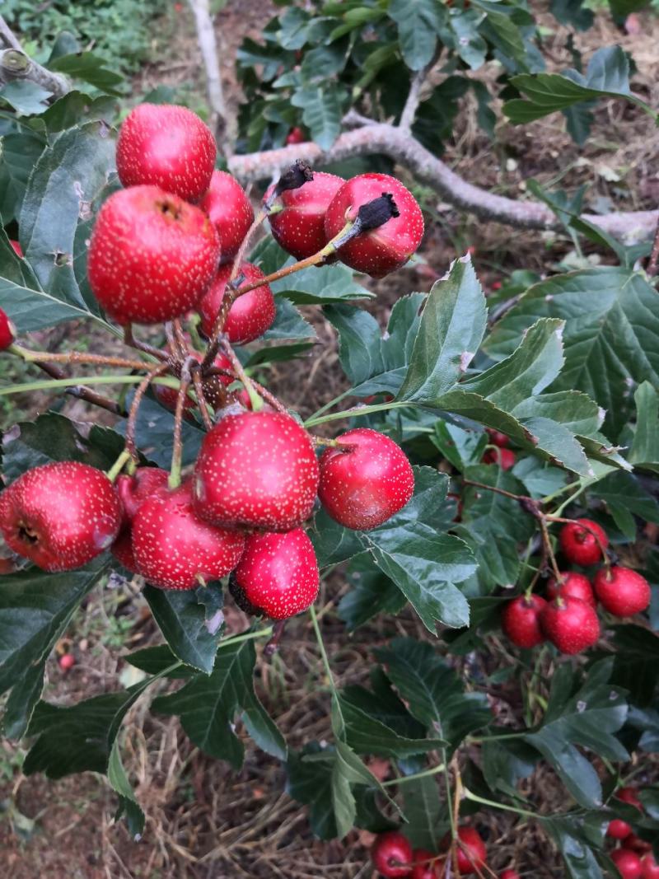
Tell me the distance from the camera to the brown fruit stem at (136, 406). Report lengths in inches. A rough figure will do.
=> 8
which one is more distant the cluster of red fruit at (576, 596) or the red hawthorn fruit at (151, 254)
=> cluster of red fruit
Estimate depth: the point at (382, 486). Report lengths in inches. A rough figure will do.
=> 8
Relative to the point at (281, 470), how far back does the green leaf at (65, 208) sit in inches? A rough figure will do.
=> 2
